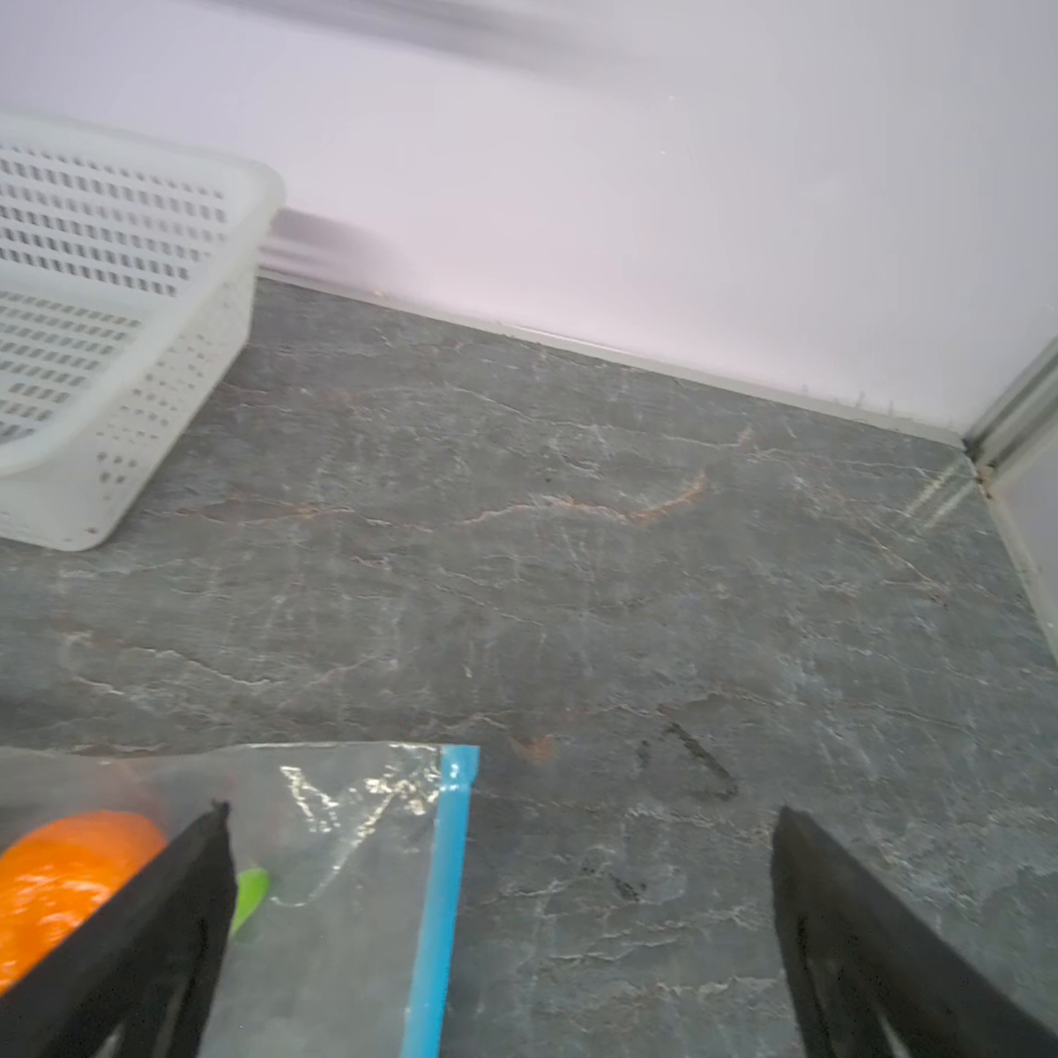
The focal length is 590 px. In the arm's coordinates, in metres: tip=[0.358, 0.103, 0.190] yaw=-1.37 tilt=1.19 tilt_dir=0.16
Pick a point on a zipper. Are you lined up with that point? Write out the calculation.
Zipper: at (445, 869)
Where the gripper would land if lowered straight down: (445, 965)
Error right in the picture ≈ -0.001 m
Error up in the picture ≈ 0.026 m
Picture right, in the arm's axes = (cos(yaw), sin(yaw)) = (cos(-1.37), sin(-1.37)) = (0.199, -0.980)
Picture up, in the arm's axes = (-sin(yaw), cos(yaw)) = (0.980, 0.199)
Move = error right * picture right + error up * picture up = -0.001 * (0.199, -0.980) + 0.026 * (0.980, 0.199) = (0.025, 0.006) m
Target = tip + move = (0.358, 0.103) + (0.025, 0.006) = (0.383, 0.109) m
Length of the move = sqrt(0.025^2 + 0.006^2) = 0.026 m
Lined up (within 0.02 m)? 0.026 >= 0.02, so no
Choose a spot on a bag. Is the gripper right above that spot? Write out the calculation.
Bag: at (339, 852)
Where the gripper would land if lowered straight down: (445, 965)
Error right in the picture ≈ -0.044 m
Error up in the picture ≈ 0.040 m
Picture right, in the arm's axes = (cos(yaw), sin(yaw)) = (cos(-1.37), sin(-1.37)) = (0.199, -0.980)
Picture up, in the arm's axes = (-sin(yaw), cos(yaw)) = (0.980, 0.199)
Move = error right * picture right + error up * picture up = -0.044 * (0.199, -0.980) + 0.040 * (0.980, 0.199) = (0.030, 0.051) m
Target = tip + move = (0.358, 0.103) + (0.030, 0.051) = (0.388, 0.154) m
Length of the move = sqrt(0.030^2 + 0.051^2) = 0.059 m
Lined up (within 0.02 m)? 0.059 >= 0.02, so no
